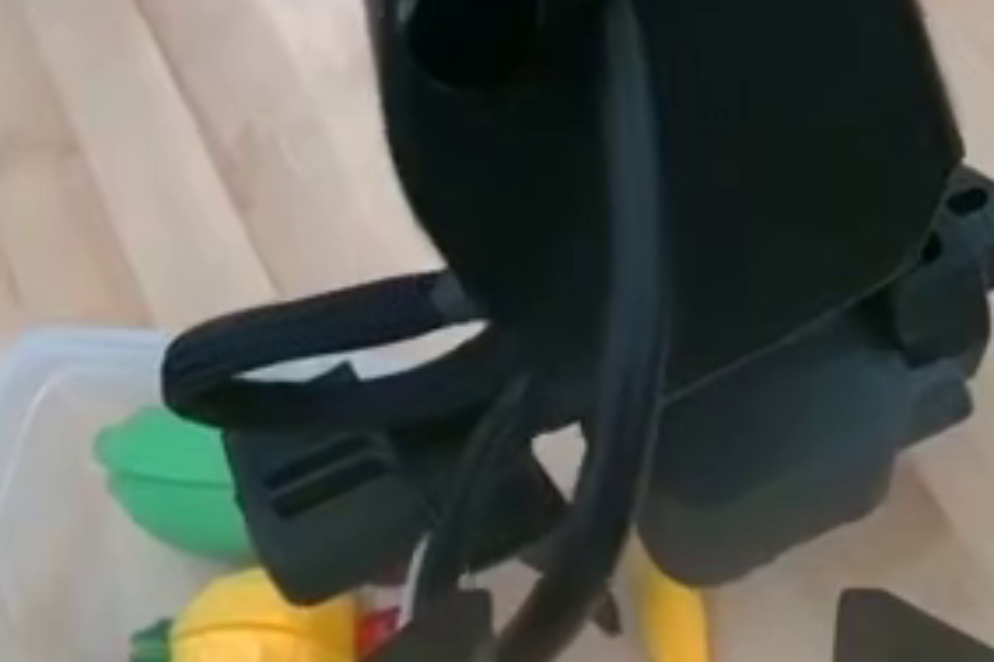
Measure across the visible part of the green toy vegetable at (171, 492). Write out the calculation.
Actual span ≈ 4.5 cm
Edge pixels: (147, 411), (190, 552)
Span in the image = √((190 - 147)² + (552 - 411)²) = 147 px
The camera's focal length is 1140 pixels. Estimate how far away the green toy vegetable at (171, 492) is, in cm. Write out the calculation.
Depth = focal length · actual span / span in the image = 1140 · 4.5 / 147 = 34.9 cm
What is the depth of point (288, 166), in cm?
41.5
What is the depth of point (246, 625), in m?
0.307
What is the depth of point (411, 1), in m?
0.110
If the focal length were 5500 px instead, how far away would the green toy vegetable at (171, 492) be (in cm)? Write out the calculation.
Depth = focal length · actual span / span in the image = 5500 · 4.5 / 147 = 168.4 cm
